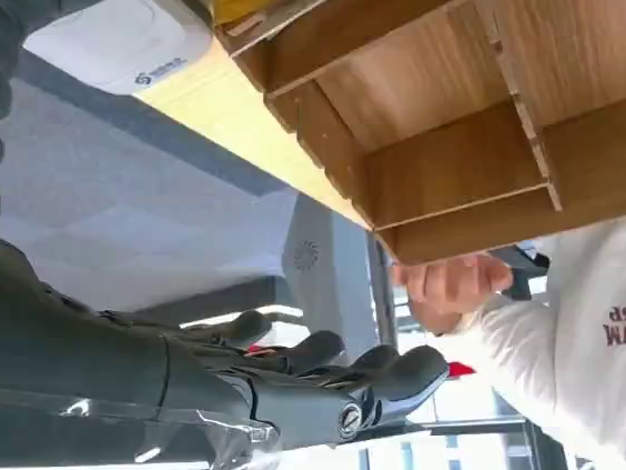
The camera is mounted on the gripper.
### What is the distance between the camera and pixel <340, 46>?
21.5 centimetres

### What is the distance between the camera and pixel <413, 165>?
29.7 centimetres

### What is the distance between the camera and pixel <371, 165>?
31.6 centimetres

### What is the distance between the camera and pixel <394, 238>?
32.1 centimetres

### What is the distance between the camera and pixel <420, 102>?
28.3 centimetres

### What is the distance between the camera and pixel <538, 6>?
22.7 centimetres

